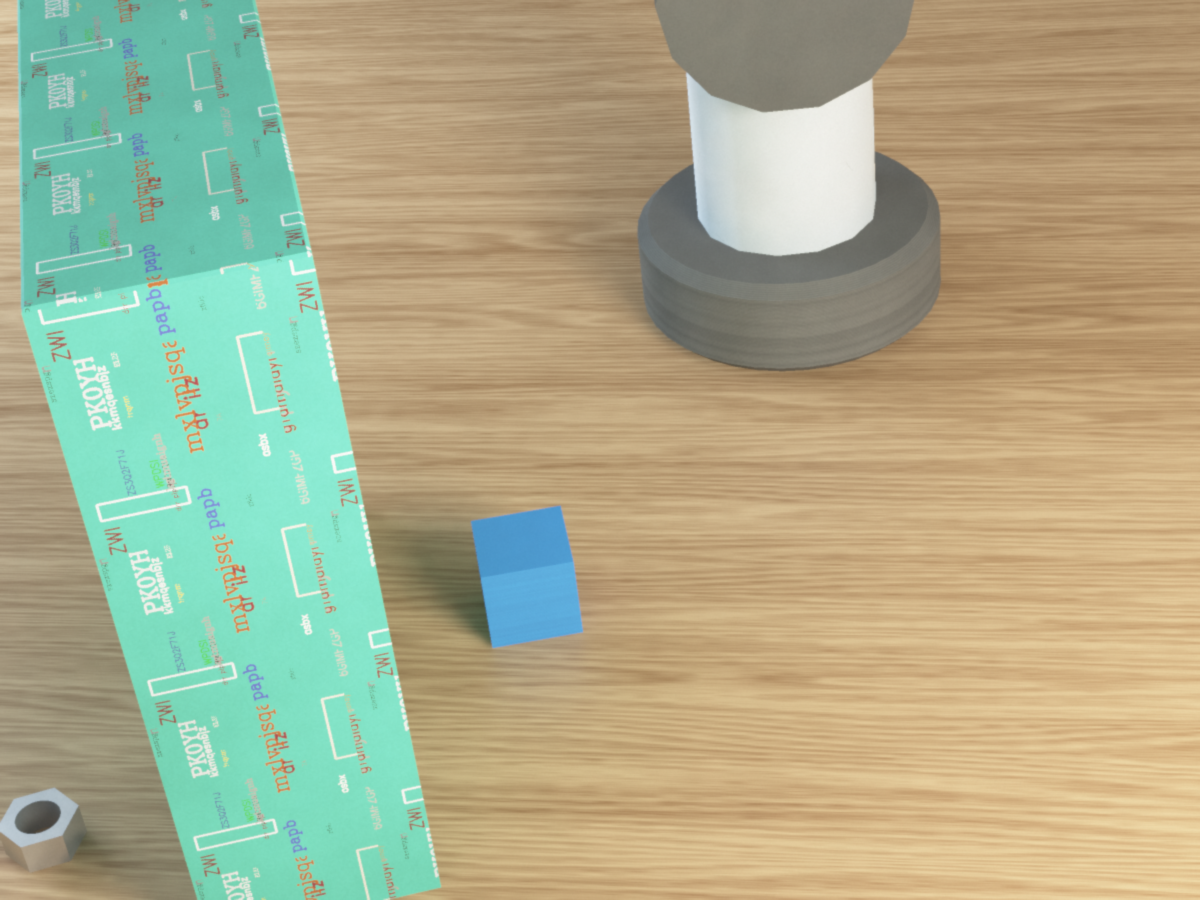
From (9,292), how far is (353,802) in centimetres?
36.3

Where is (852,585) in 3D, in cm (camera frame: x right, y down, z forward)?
(7.5, 4.0, 66.1)

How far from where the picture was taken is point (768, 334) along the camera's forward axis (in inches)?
29.16

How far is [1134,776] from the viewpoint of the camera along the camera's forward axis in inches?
23.16

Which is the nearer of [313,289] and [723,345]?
[313,289]

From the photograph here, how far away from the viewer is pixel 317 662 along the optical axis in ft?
1.731

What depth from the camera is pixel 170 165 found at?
19.74 inches

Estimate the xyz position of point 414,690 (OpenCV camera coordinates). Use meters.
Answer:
(-0.054, 0.069, 0.643)

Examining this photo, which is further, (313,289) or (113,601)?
(113,601)

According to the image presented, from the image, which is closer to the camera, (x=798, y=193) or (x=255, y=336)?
(x=255, y=336)

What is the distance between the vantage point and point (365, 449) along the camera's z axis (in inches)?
29.16

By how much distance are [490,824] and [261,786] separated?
3.00 inches

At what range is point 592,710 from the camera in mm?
629

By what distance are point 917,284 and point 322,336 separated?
0.323 meters

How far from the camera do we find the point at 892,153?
864 millimetres

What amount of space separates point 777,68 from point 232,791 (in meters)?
0.288

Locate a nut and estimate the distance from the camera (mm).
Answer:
(37,818), 610 mm

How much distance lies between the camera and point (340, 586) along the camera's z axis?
1.693ft
